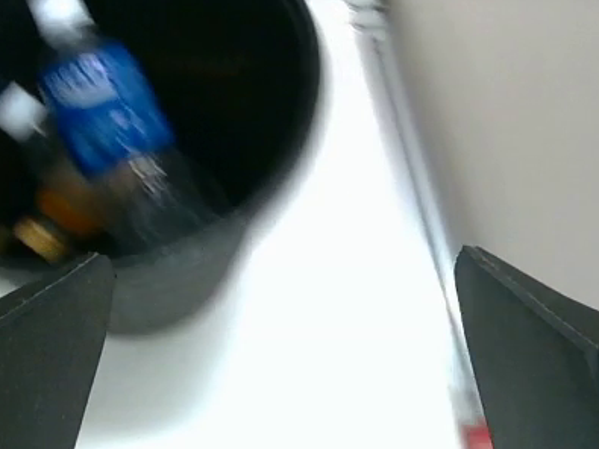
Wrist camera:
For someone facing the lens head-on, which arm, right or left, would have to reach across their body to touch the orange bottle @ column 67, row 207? left
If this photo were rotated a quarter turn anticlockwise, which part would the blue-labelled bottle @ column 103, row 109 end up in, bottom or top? bottom
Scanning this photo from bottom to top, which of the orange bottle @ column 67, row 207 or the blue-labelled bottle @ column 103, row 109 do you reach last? the blue-labelled bottle
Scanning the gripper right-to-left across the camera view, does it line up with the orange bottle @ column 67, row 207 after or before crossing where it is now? after
